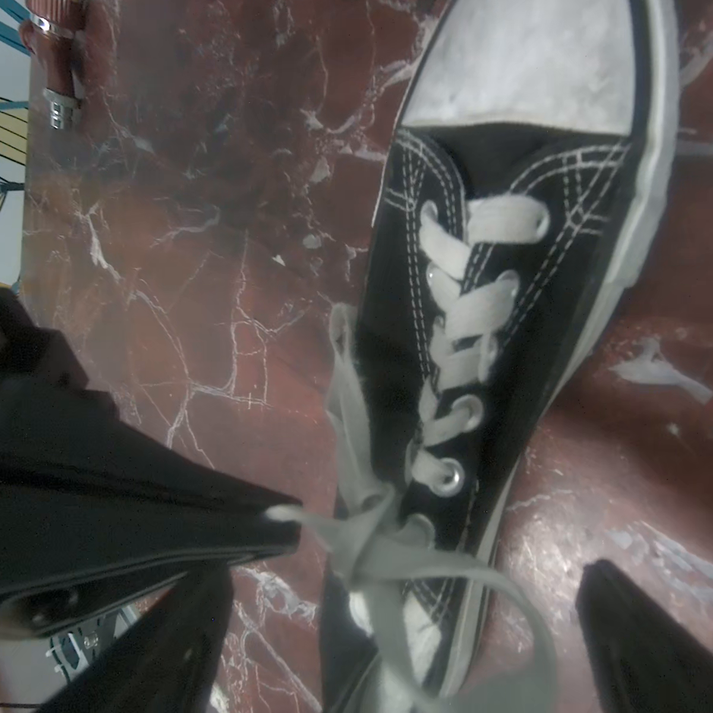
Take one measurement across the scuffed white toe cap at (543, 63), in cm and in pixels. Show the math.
Physical size ≈ 5.9 cm
Opposite edges: (423, 59), (634, 67)
Apparent size = √((634 - 423)² + (67 - 59)²) = 211 px
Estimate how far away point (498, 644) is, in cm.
15.4
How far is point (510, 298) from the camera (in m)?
0.103
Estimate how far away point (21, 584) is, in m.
0.083
